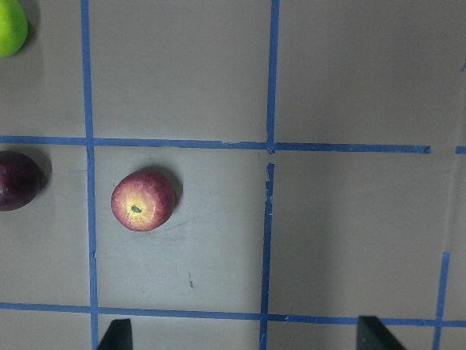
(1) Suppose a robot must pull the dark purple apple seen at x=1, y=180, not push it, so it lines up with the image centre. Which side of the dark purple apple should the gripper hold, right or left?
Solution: right
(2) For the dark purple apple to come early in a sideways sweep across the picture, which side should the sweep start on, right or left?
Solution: left
